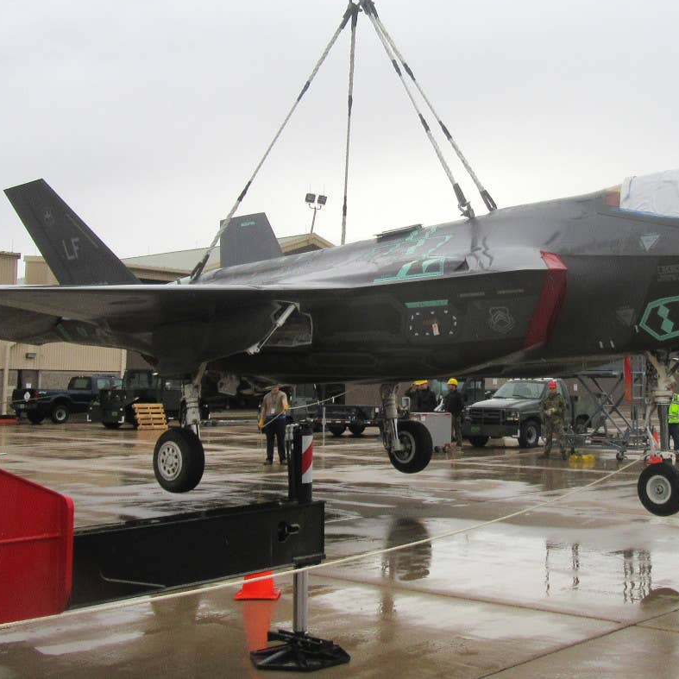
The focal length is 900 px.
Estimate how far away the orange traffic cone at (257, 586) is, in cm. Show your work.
Opposite edges: (235, 594), (280, 594)
True size ≈ 33.2 cm
Apparent size = 280 - 235 = 45 px
Distance from the camera = focal length * true size / apparent size = 900 * 33.2 / 45 = 664.0 cm
